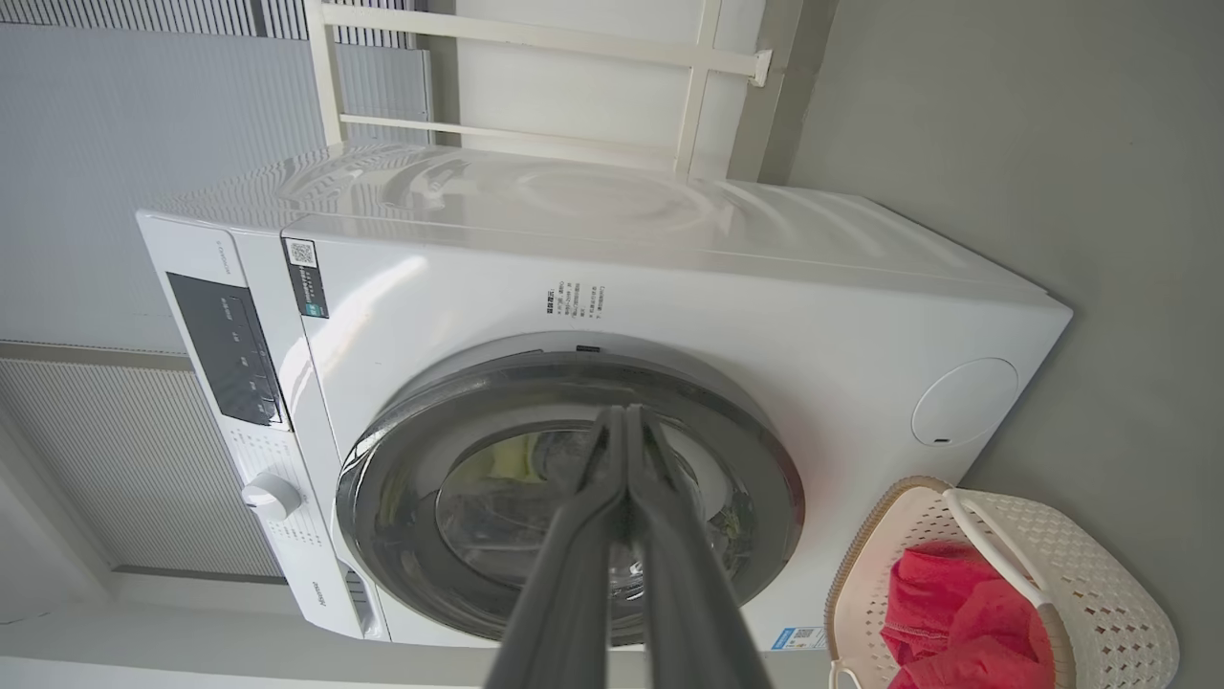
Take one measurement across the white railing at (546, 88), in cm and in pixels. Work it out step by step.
Actual size: about 72.5 cm
Opposite edges: (316, 88), (705, 88)
Size in pixels = 705 - 316 = 389 px
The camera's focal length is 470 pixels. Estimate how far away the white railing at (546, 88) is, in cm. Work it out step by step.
Distance from the camera = focal length * actual size / size in pixels = 470 * 72.5 / 389 = 87.6 cm
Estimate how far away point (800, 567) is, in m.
0.56
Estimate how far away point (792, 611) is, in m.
0.62
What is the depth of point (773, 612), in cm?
61.4
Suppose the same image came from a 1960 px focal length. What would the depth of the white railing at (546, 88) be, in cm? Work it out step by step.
Distance from the camera = focal length * actual size / size in pixels = 1960 * 72.5 / 389 = 365.3 cm
